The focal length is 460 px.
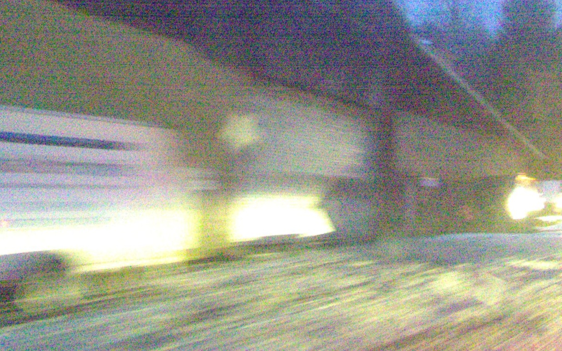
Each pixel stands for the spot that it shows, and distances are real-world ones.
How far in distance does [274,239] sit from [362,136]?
4872mm

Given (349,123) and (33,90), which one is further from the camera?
(349,123)

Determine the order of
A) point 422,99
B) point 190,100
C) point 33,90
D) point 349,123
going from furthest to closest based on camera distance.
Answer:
point 422,99 → point 349,123 → point 190,100 → point 33,90

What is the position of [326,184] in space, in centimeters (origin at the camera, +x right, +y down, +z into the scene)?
(131, 24, 1323)

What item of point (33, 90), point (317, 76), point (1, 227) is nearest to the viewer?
point (1, 227)

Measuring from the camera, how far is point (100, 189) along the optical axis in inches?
226

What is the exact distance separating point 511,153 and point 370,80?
12.3 meters

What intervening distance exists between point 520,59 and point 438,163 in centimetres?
1735

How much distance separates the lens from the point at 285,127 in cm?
1204

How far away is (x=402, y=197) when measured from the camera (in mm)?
15294

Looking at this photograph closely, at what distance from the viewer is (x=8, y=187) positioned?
16.6 feet

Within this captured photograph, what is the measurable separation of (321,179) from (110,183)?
8.00 m

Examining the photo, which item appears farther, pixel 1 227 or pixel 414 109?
pixel 414 109

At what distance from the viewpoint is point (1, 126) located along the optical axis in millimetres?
5009

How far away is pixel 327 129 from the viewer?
13319mm

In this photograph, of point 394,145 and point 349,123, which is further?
point 394,145

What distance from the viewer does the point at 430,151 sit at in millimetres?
16734

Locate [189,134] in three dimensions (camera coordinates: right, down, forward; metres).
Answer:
(-1.86, -0.80, 9.22)

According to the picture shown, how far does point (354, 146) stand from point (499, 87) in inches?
855

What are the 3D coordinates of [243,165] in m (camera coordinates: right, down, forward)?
(-0.91, -0.23, 10.95)

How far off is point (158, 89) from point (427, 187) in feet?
36.3

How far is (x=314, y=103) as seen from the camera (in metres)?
13.0

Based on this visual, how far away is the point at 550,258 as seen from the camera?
29.1 feet
